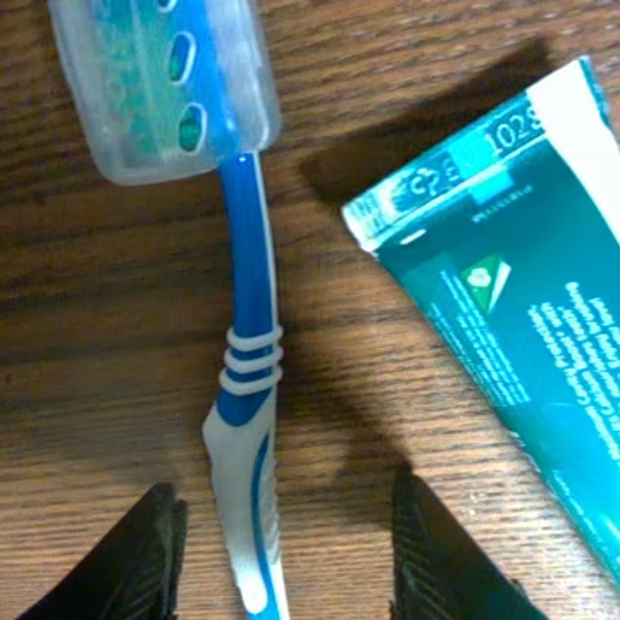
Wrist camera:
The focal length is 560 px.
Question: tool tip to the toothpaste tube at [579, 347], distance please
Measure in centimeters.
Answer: Approximately 5.6 centimeters.

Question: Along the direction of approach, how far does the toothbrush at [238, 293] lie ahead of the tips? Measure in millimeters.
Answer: Looks like 7 millimeters.

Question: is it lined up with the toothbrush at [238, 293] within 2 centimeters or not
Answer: No

